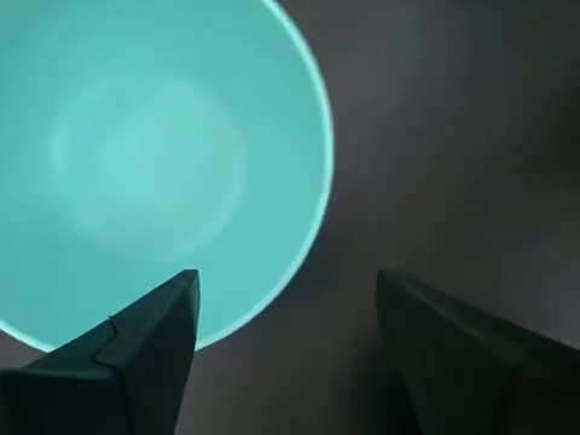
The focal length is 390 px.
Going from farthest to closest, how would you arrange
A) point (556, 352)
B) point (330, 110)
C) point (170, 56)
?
point (330, 110)
point (170, 56)
point (556, 352)

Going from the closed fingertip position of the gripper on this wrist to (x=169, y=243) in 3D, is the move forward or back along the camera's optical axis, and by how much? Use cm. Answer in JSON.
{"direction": "forward", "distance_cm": 8.7}

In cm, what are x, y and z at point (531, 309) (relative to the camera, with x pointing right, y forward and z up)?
(13.3, 22.7, -5.1)

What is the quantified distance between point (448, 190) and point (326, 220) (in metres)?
0.069

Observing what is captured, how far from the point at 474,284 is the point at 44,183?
0.231 m

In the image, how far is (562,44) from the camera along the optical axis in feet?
0.749

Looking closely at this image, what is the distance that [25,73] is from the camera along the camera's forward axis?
16.0cm

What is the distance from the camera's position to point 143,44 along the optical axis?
0.175 meters

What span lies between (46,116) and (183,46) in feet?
0.241

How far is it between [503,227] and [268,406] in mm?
163

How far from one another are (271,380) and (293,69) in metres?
0.160

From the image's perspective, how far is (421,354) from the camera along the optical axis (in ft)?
0.283

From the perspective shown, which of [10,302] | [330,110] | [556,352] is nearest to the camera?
[556,352]

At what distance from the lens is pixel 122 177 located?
0.642 ft

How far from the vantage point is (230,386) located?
8.32 inches

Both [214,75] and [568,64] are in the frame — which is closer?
[214,75]

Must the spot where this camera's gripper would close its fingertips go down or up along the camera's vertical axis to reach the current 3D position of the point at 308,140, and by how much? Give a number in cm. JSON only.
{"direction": "up", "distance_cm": 4.9}

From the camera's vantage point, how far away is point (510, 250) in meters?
0.226

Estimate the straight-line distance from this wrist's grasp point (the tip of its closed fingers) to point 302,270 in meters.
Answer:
0.105

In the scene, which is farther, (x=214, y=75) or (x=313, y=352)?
(x=313, y=352)

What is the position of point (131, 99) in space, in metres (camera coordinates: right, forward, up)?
(-0.081, 0.193, 0.060)

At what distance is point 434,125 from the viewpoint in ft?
0.726

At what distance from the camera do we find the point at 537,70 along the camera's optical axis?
22.7cm

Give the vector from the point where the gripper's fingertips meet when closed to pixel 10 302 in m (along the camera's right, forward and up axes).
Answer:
(-0.102, 0.023, -0.011)

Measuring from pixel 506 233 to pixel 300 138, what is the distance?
141 millimetres

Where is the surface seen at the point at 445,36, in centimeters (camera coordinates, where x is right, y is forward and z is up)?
(8.4, 22.2, 9.9)

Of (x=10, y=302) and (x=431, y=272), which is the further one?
(x=431, y=272)
